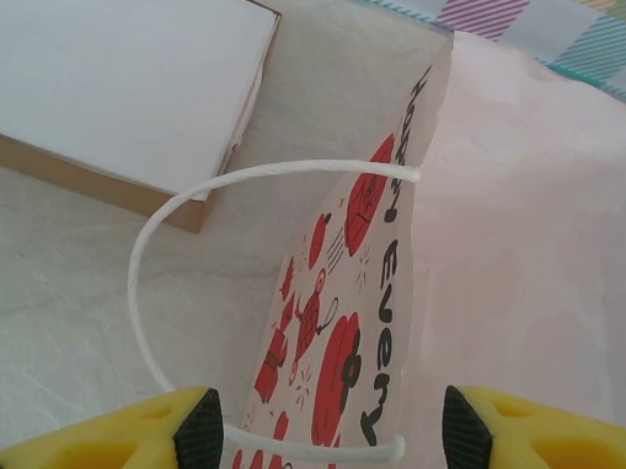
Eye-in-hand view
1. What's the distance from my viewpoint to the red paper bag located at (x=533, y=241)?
Somewhere near 0.262 meters.
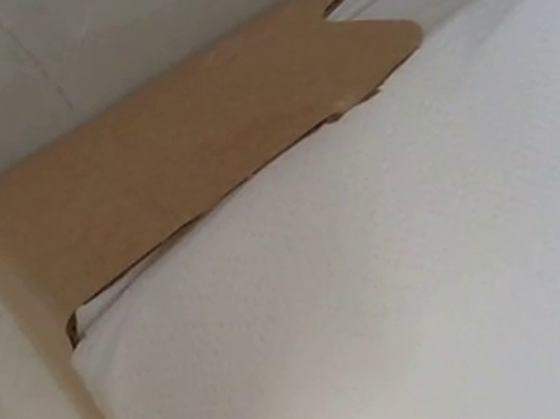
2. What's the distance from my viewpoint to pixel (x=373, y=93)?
Somewhere near 0.097 meters.
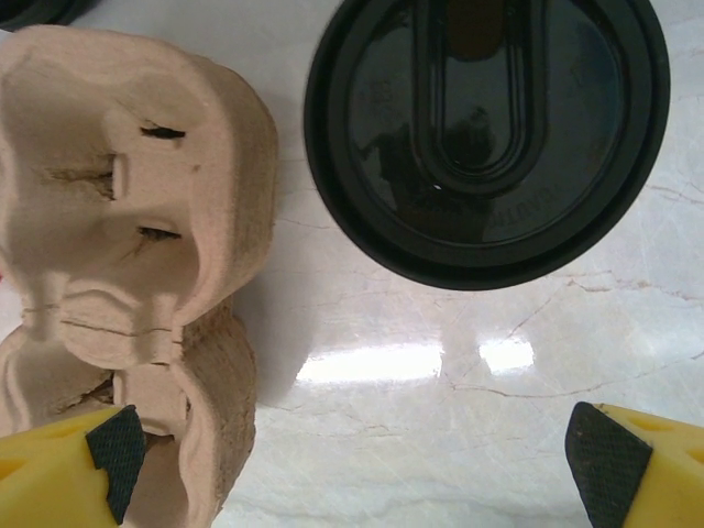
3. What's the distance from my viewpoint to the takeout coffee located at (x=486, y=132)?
Somewhere near 0.101 meters.
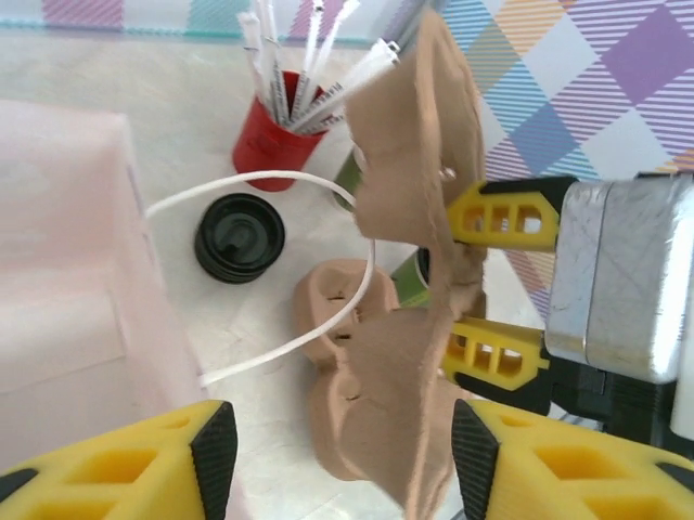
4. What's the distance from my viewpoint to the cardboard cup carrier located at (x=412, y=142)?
Somewhere near 0.151 meters.
